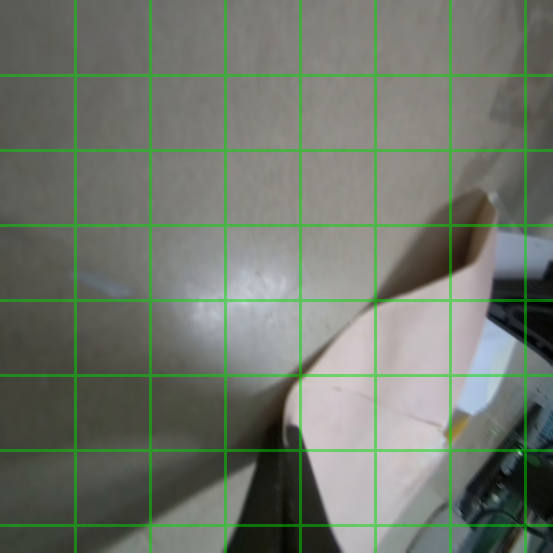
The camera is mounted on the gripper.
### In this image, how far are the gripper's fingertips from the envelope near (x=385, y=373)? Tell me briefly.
1.8 in.

